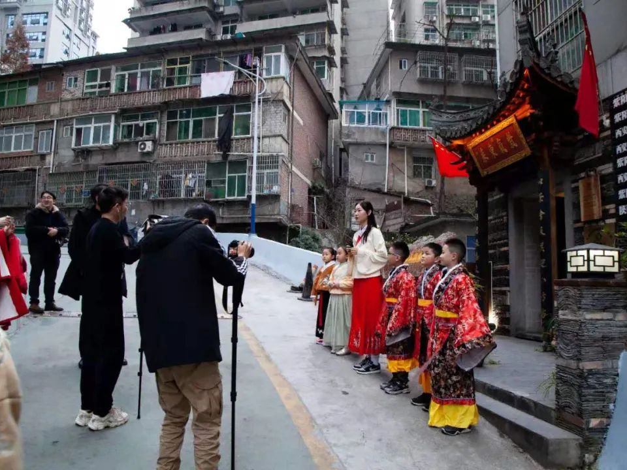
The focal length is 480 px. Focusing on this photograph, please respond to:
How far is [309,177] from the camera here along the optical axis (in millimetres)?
26832

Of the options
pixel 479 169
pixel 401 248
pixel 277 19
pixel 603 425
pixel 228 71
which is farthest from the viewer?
pixel 277 19

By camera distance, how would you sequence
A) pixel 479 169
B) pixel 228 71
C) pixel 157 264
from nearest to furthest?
pixel 157 264 < pixel 479 169 < pixel 228 71

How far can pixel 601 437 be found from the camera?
3615 mm

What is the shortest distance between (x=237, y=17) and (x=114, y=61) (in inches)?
422

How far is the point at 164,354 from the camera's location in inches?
111

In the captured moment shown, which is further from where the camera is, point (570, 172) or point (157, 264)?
point (570, 172)

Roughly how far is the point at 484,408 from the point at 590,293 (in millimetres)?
1518

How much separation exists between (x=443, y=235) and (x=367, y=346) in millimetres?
7827

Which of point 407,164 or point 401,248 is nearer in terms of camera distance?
point 401,248

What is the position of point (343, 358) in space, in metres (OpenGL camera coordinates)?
(0.40, -1.64, -6.43)

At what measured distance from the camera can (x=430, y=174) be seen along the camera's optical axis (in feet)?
84.1

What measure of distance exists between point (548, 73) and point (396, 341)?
4.49 m

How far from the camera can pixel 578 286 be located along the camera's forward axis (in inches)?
147

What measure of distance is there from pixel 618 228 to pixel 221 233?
17794mm

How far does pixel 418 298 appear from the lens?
5024mm

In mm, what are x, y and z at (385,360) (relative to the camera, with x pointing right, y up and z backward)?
(985, -1720, -6604)

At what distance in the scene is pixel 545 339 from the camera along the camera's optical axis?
7155 mm

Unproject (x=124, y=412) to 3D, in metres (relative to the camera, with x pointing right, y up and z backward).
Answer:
(-1.55, -1.46, -3.91)

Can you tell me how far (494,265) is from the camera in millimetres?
9854

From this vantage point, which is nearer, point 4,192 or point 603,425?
point 603,425

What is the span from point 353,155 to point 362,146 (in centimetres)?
66

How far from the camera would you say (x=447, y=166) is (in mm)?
11001
